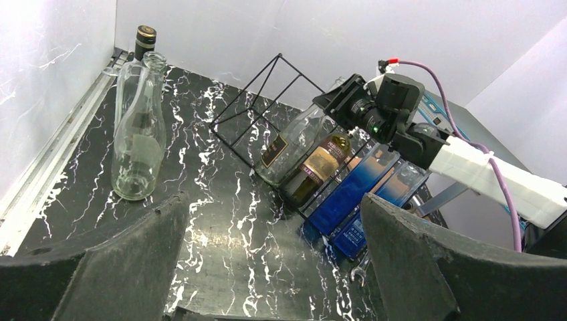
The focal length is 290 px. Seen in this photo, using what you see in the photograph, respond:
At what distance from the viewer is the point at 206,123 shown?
31.17 inches

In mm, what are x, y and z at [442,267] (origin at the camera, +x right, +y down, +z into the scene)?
(44, 28, 76)

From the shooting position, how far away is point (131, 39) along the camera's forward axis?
836mm

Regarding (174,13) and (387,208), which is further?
(174,13)

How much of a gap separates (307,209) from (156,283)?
64.0 centimetres

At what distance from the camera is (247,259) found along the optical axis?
58.6cm

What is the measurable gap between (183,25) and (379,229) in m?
0.871

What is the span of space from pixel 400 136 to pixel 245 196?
1.204 feet

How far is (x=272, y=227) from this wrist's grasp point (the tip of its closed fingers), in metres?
0.531

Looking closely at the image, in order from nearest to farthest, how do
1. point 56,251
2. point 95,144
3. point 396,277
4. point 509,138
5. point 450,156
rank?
1. point 56,251
2. point 396,277
3. point 450,156
4. point 95,144
5. point 509,138

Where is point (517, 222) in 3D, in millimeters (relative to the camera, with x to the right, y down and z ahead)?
(364, 90, 434)

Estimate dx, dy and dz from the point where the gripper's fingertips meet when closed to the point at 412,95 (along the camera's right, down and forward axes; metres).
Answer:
(0.230, -0.133, 0.336)

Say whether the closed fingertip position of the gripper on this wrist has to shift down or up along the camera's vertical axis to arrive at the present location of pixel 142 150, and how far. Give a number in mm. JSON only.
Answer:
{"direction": "up", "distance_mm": 39}

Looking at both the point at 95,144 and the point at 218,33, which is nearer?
the point at 95,144

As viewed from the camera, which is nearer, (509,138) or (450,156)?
(450,156)

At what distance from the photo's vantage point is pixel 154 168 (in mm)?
516

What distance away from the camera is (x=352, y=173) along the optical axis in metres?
0.675

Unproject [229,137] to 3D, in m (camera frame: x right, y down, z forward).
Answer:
(-0.135, -0.071, 0.792)

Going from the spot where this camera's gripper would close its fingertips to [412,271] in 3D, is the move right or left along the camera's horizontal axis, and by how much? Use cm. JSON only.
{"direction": "right", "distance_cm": 4.6}

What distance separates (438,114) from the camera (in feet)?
2.297

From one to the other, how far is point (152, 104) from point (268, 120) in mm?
518

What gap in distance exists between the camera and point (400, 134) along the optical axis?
495 millimetres

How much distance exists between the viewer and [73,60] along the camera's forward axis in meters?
0.612

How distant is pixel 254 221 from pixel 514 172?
0.481 m

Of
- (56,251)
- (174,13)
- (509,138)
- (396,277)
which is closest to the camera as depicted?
(56,251)

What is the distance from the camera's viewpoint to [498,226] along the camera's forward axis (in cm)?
85.8

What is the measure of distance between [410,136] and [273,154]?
317 millimetres
